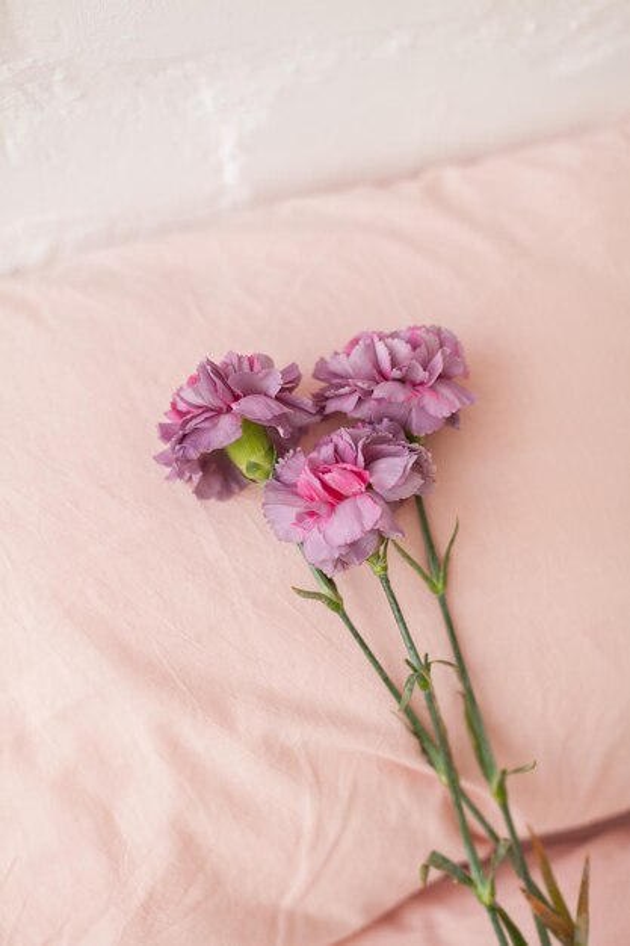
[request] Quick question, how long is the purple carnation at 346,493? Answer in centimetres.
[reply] Around 6.4 centimetres.
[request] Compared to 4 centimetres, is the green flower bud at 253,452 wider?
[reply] No.
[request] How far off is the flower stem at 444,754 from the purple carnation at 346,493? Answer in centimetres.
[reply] Around 11.4 centimetres.
